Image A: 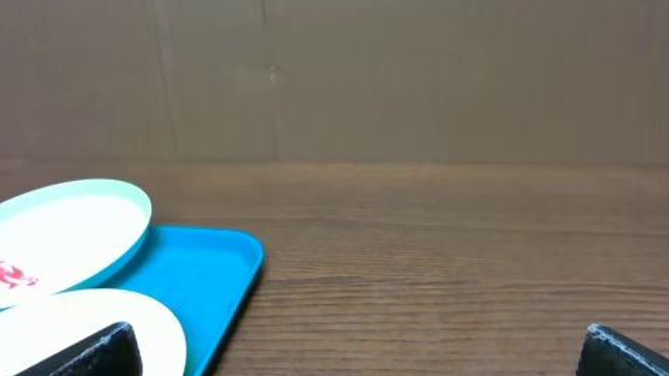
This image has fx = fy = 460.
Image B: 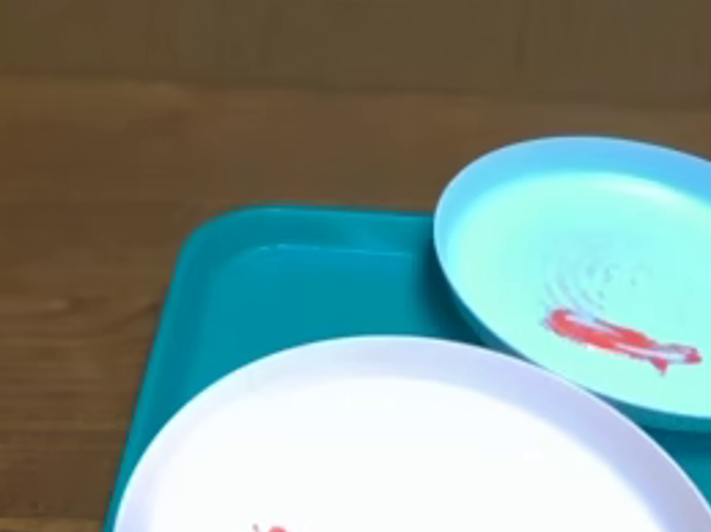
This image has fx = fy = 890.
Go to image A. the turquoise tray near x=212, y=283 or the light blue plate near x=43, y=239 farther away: The light blue plate.
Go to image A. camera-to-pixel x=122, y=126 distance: 26.4 inches.
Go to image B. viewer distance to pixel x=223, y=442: 12.3 inches.
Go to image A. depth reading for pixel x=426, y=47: 22.2 inches.
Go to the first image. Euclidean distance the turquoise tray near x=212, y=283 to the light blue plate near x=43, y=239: 7.8 inches.
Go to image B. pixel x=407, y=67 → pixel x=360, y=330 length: 11.2 inches.
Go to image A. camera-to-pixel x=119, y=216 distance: 19.1 inches.
